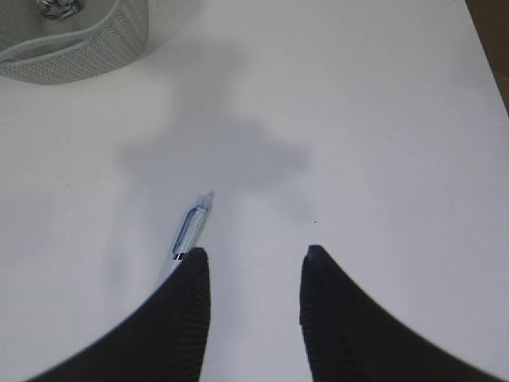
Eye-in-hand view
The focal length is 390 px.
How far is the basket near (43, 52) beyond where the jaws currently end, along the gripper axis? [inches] The approach-axis offset between the TCP and the basket is 8.8 inches.
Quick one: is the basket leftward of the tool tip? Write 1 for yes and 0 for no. 1
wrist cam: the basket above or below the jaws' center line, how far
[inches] The TCP, moving up or down in the tool frame to center on the basket, needs to go 1.4 inches up.
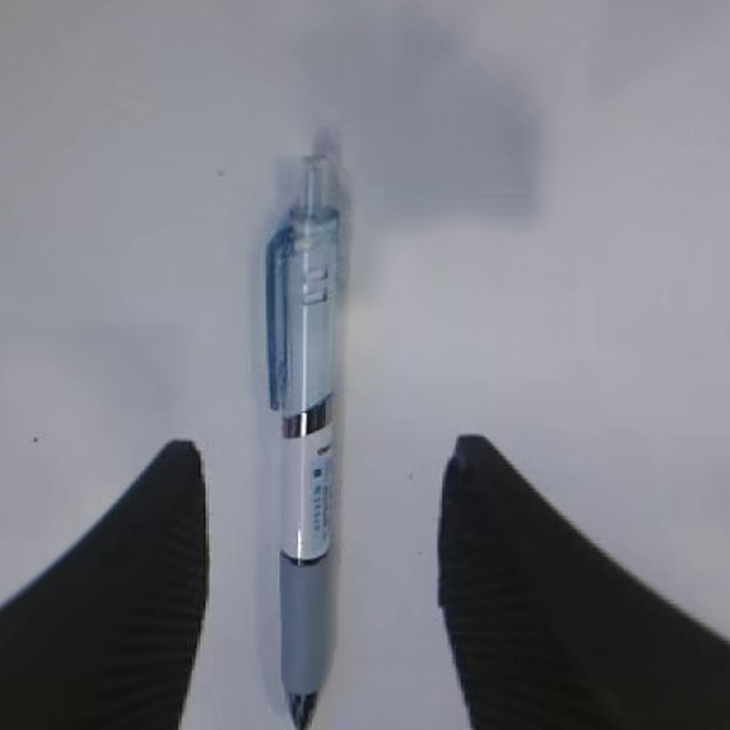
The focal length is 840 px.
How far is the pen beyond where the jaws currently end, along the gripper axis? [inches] The approach-axis offset between the TCP and the pen is 2.6 inches.
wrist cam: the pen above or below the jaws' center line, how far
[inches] The TCP, moving up or down in the tool frame to center on the pen, needs to go 0.2 inches up.
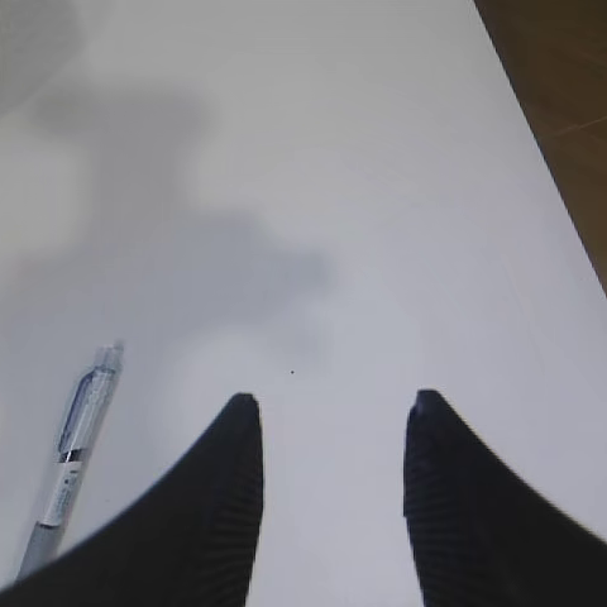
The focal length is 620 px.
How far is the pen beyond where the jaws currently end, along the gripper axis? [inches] The approach-axis offset between the TCP and the pen is 7.3 inches.
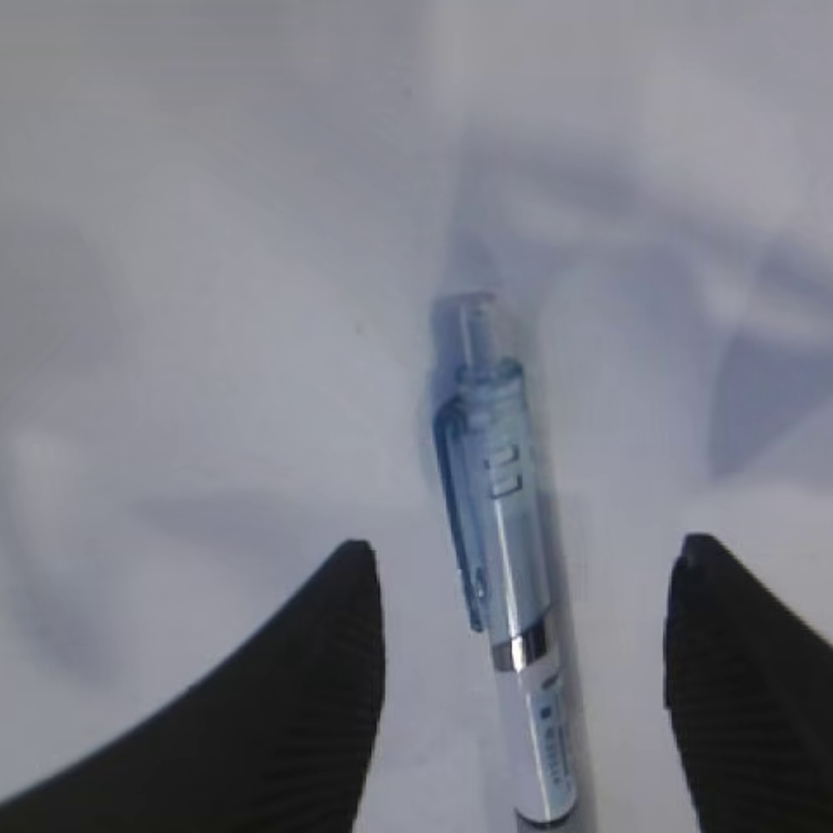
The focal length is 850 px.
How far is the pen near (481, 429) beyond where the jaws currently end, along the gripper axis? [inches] The approach-axis offset between the TCP and the pen is 0.6 inches.
